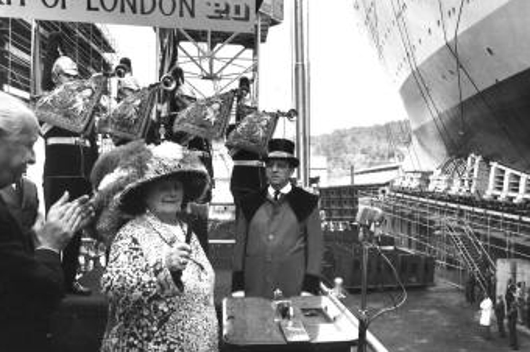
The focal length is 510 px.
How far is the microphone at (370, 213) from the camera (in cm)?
224.8
